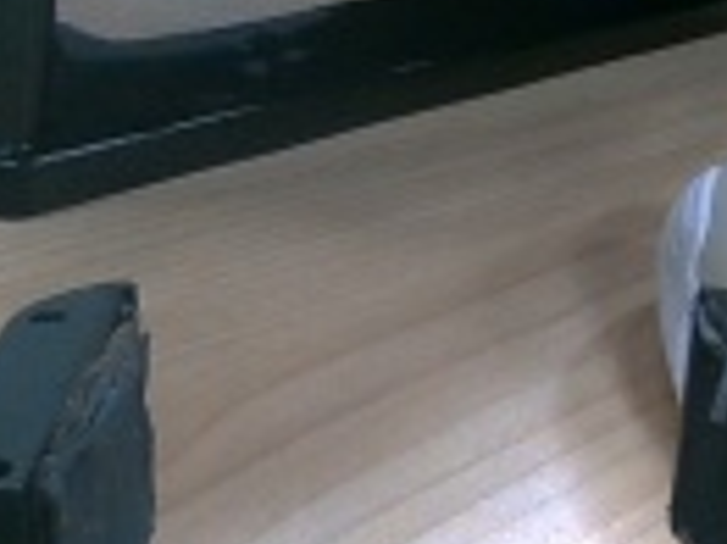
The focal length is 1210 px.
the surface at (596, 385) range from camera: 231 millimeters.
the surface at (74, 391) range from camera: 89 millimeters.
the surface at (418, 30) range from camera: 282 millimeters.
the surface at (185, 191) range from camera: 240 millimeters.
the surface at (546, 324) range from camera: 239 millimeters.
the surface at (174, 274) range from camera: 223 millimeters.
